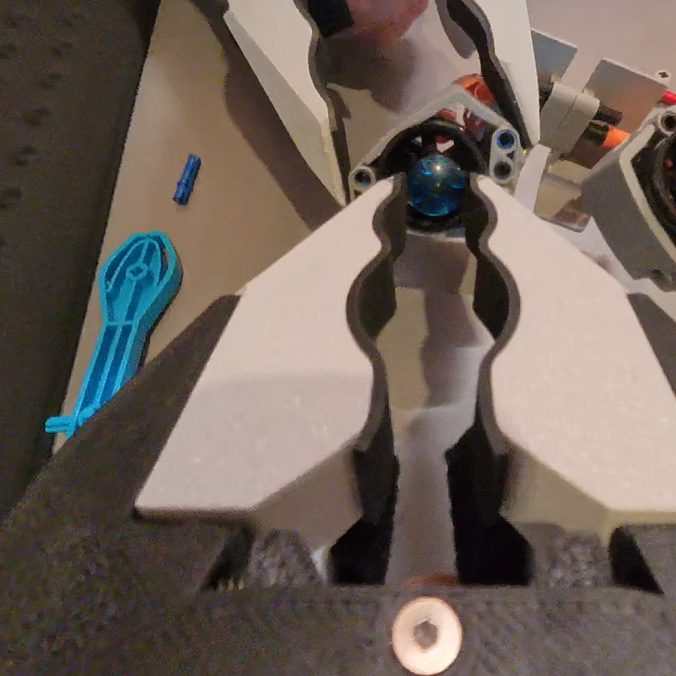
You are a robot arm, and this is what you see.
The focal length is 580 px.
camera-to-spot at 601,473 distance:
6.7 cm.
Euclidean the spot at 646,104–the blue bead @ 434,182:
7.5 cm.
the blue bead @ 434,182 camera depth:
14.1 cm.
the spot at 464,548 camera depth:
17.6 cm.
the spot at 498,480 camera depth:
7.6 cm.
